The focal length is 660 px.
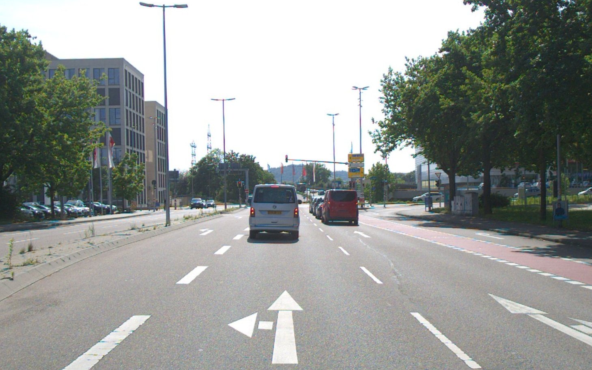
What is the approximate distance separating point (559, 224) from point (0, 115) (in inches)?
1116

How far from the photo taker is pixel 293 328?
25.0 feet

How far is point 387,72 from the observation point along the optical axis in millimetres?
57760

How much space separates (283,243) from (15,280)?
11.7 metres

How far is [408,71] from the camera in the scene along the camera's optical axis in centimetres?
5934

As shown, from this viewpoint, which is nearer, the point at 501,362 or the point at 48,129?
the point at 501,362

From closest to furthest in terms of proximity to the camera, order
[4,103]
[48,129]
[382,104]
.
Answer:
[4,103]
[48,129]
[382,104]

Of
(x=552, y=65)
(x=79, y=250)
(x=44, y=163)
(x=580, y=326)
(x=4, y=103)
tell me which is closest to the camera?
(x=580, y=326)

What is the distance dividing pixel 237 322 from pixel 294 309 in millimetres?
1134

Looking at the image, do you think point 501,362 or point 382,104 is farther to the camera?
point 382,104

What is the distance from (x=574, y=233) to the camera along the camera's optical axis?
26454 millimetres

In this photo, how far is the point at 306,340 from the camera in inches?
273

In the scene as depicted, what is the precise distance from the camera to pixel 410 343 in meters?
6.76

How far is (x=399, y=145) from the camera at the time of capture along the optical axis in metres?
58.9

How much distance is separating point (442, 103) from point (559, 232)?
55.2 ft

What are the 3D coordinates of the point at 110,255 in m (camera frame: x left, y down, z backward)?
(4.63, 1.69, -16.33)

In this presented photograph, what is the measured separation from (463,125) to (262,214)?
861 inches

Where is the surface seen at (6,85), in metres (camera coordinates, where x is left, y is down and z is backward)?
(15.08, -4.92, -34.33)

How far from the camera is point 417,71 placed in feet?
183

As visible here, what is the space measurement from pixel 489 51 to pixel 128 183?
57.7 m

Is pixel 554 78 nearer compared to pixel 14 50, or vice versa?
pixel 554 78

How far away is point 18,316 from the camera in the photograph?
8192 mm

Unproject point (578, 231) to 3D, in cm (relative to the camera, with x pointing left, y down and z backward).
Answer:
(-1192, 185, -2757)
